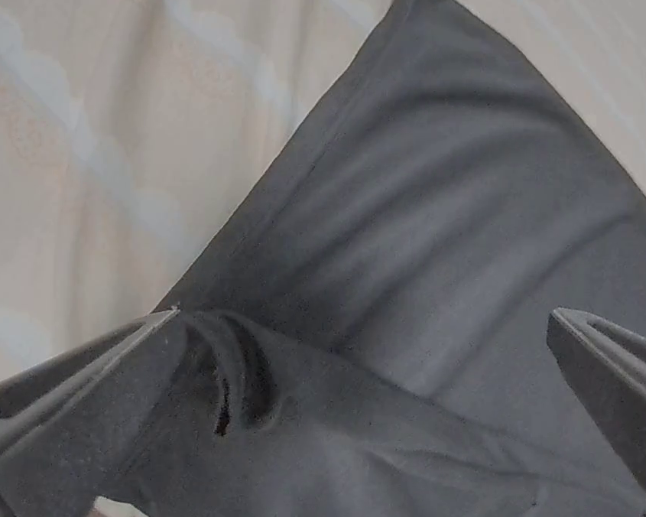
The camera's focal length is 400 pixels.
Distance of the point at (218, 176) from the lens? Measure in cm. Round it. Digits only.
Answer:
16
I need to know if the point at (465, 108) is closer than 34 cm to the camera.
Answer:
yes
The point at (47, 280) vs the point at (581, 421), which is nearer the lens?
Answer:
point at (47, 280)
